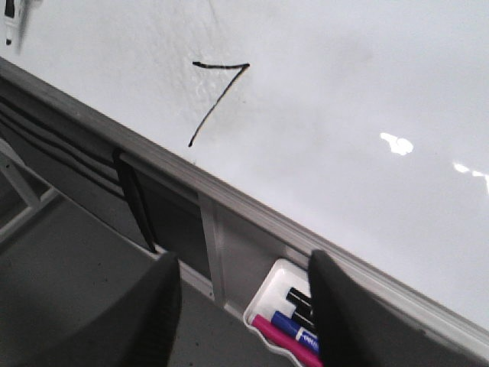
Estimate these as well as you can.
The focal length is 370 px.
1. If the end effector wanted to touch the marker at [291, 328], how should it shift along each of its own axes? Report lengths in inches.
right: 1.9 in, down: 8.7 in and forward: 8.6 in
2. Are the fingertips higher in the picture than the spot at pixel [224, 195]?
nope
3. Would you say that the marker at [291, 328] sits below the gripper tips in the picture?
yep
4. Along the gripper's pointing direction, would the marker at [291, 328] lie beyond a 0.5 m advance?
nope
